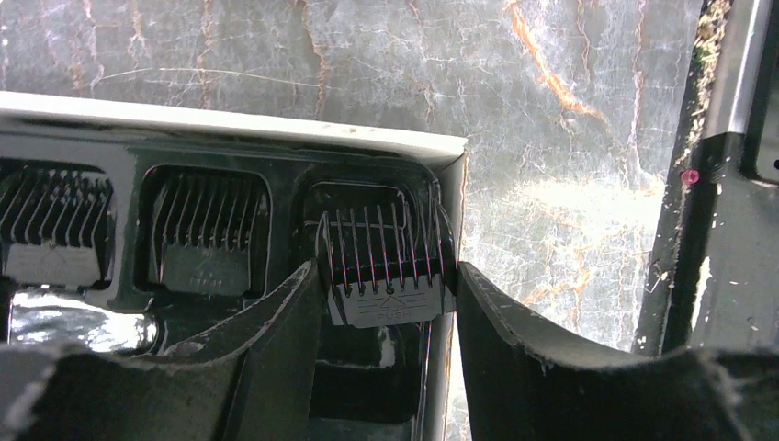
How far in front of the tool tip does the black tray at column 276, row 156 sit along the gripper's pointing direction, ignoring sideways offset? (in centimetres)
4.0 centimetres from the fingertips.
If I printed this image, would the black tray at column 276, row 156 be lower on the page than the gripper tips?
No.
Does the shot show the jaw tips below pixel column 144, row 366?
No.
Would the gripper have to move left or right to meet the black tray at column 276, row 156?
Looks like left.
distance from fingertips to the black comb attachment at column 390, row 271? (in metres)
The black comb attachment at column 390, row 271 is 0.004 metres away.
